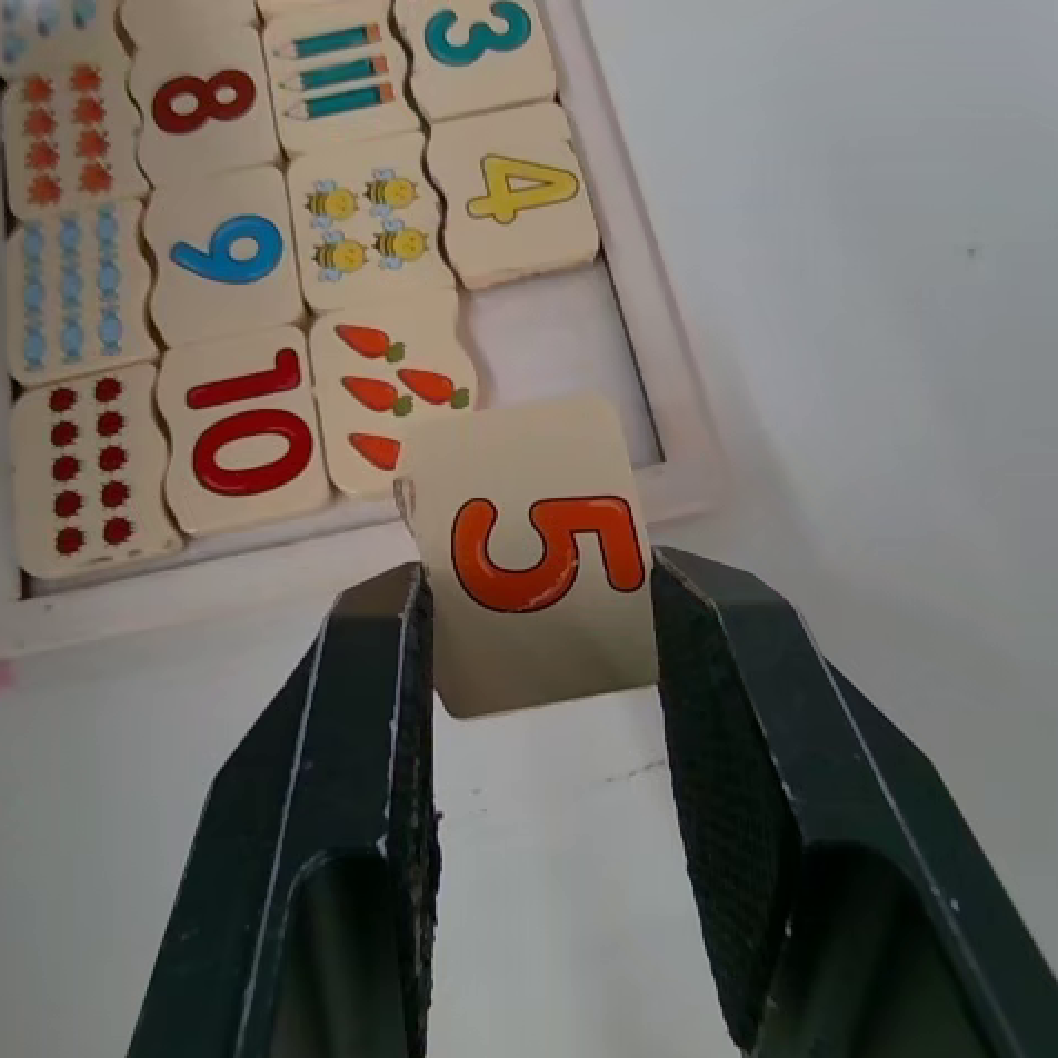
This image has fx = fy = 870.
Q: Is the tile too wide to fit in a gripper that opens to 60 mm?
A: no
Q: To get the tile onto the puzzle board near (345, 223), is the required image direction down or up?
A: up
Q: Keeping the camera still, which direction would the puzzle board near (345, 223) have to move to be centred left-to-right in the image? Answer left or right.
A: right
